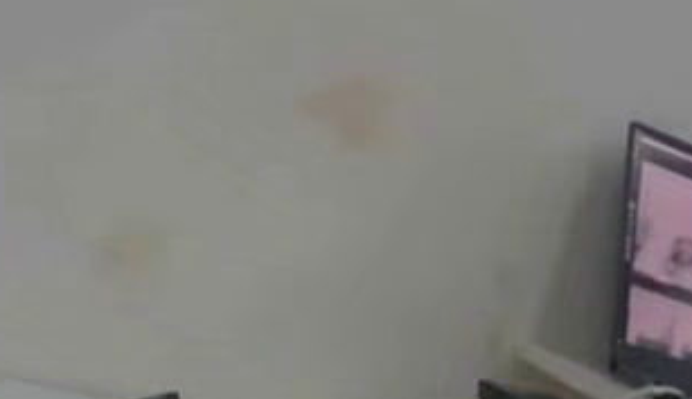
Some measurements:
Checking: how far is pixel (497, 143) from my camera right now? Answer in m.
Approximately 0.769 m
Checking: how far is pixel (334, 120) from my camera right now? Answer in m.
Approximately 0.714 m
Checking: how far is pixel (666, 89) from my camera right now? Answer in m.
Approximately 0.829 m
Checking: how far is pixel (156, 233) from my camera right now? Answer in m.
Approximately 0.666 m
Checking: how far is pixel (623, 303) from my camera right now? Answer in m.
Approximately 0.724 m
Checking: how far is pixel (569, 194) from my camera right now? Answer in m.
Approximately 0.799 m
